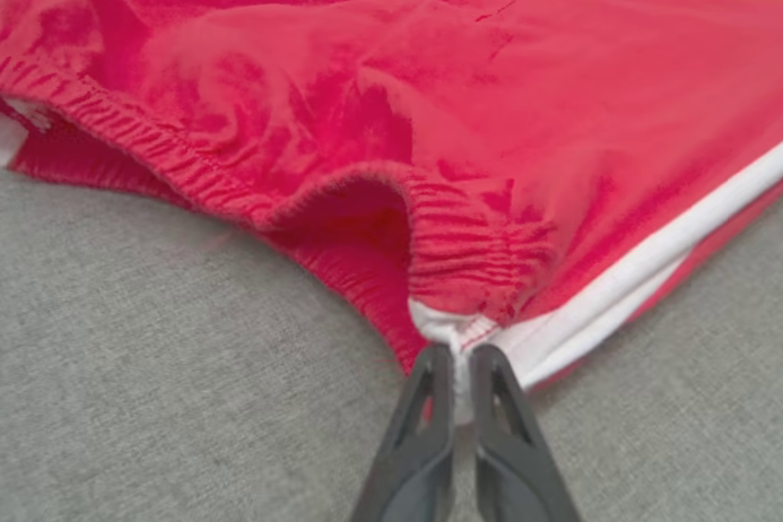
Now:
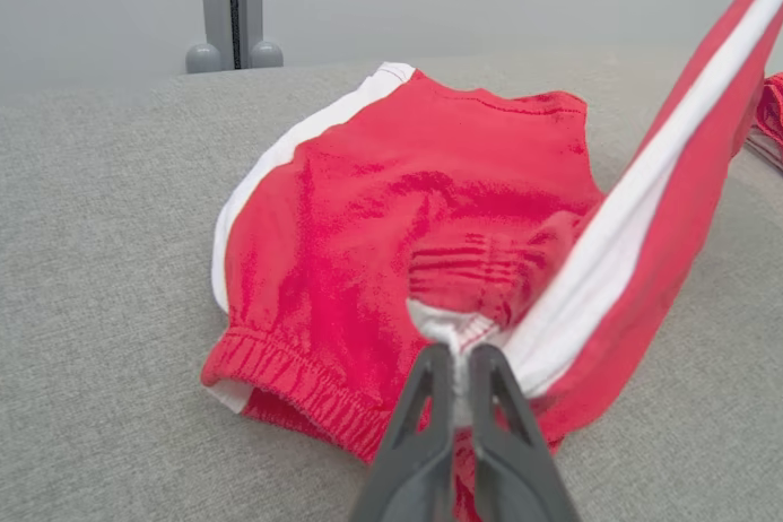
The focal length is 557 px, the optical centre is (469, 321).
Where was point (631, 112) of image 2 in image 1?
out of view
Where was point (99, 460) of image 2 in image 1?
[21, 356]
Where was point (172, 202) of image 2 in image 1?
hidden
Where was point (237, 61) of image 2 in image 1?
out of view
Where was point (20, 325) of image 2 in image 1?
out of view
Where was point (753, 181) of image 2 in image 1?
out of view
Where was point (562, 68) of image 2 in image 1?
out of view
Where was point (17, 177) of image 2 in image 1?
out of view
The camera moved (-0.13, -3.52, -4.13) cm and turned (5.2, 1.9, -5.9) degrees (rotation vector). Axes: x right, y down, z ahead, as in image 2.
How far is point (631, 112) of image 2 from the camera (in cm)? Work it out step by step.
Match in image 1: out of view, so can't triangulate
Depth ≈ 45.0 cm
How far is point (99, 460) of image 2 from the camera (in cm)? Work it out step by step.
Match in image 1: (21, 356)
Lens distortion: small
Corrected for the turn = (21, 356) rotated by (-5.2, -1.9, 5.9) degrees = (-17, 360)
Shift in x = -17 - 99 = -116 px
Pixels from centre = -17 - 469 = -486 px
Depth = (focal length * move right - pixels from centre * move ahead) / shift = (557 * (-0.13) - (-486) * (-4.13)) / (-116) = (-72.41 - 2007.18) / (-116) = -2079.59 / (-116) = 17.9 cm
